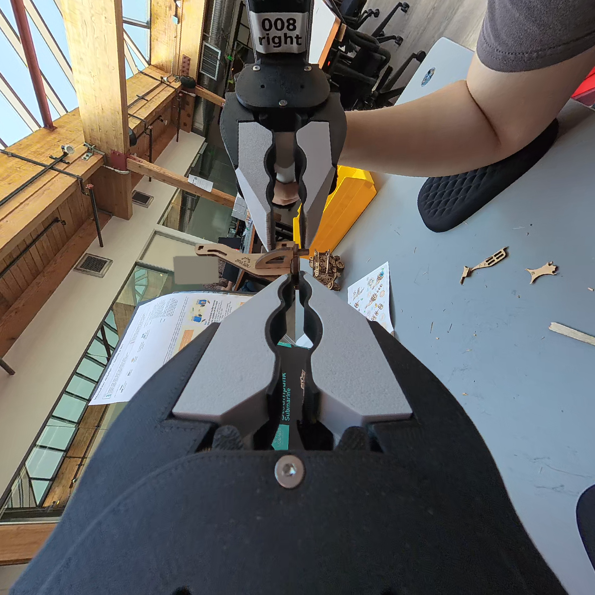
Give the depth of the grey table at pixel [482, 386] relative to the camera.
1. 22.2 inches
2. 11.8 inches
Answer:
2.
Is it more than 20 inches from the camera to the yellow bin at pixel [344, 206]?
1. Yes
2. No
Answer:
1.
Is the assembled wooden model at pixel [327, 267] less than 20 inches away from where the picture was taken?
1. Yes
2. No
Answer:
2.
